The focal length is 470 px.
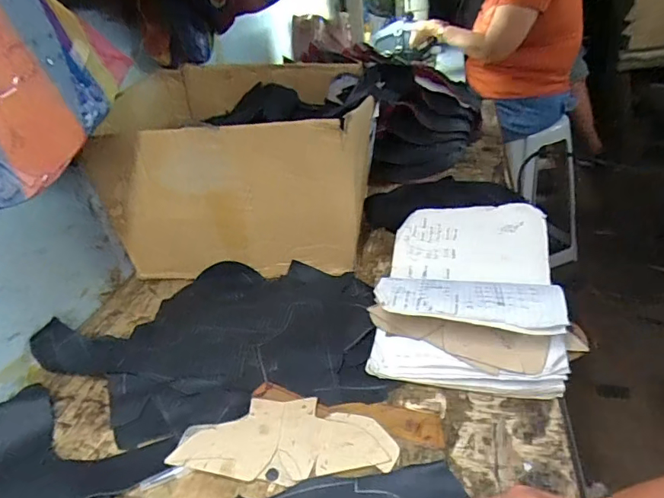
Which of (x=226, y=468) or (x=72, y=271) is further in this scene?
(x=72, y=271)

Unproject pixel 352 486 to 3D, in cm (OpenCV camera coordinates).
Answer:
(1.9, 21.2, 41.8)

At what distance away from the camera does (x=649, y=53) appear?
226.3 centimetres

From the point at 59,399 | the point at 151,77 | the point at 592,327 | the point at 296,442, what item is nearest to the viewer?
the point at 296,442

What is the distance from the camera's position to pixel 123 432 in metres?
0.50

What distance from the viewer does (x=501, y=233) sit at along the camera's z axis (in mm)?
631

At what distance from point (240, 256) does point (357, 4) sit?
136.6cm

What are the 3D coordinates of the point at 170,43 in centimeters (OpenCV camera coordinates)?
(-27.3, -34.8, 79.1)

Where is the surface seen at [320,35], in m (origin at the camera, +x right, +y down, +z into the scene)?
(-0.035, -0.635, 1.393)

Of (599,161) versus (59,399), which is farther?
(599,161)

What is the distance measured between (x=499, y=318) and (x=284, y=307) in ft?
0.91

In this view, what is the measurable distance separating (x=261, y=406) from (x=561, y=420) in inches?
11.76

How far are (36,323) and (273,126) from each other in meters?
0.40

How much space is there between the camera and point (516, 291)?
52.3cm

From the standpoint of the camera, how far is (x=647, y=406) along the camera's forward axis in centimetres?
128.9

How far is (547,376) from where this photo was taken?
1.523 ft

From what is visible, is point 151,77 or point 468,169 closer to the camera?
point 151,77

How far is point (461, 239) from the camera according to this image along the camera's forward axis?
0.64m

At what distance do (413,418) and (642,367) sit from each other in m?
1.35

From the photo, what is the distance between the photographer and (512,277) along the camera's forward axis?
0.62 meters

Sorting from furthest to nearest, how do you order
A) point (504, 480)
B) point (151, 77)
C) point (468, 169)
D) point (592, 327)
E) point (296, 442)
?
point (592, 327), point (468, 169), point (151, 77), point (296, 442), point (504, 480)

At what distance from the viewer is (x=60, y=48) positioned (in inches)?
17.54

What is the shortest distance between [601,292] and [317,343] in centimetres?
150.0
